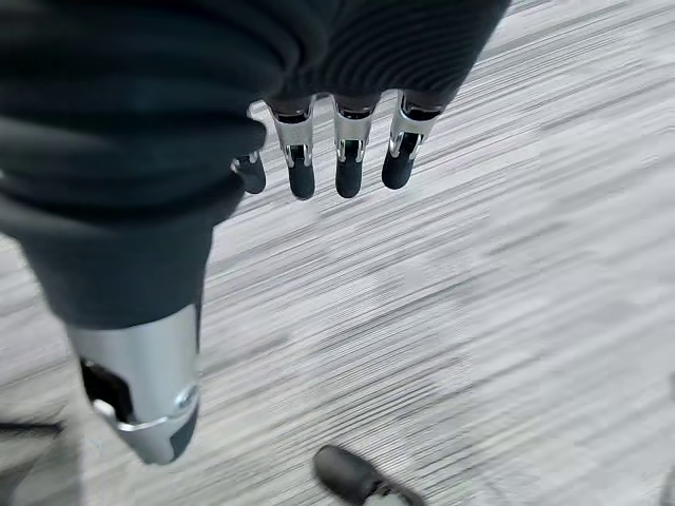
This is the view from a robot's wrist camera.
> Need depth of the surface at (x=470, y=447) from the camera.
about 54.0 cm
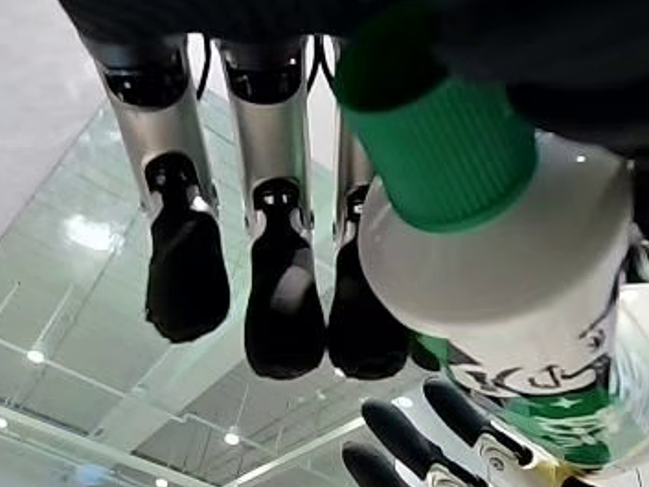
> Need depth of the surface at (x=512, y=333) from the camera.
about 11.2 cm
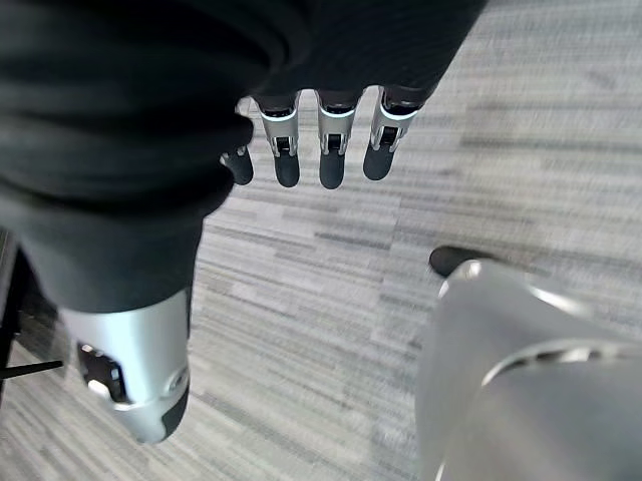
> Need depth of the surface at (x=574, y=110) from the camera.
about 51.7 cm
